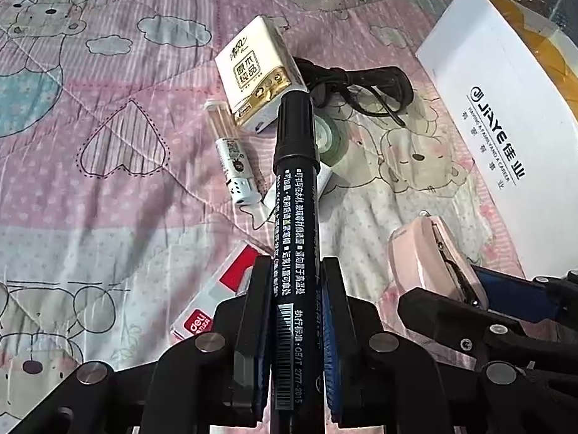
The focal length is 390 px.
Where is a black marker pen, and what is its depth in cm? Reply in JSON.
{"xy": [294, 220], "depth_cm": 11.6}
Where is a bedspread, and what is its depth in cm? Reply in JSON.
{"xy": [0, 144], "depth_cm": 20.4}
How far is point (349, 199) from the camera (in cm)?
28.1
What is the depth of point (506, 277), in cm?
15.8
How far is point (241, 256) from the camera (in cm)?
21.4
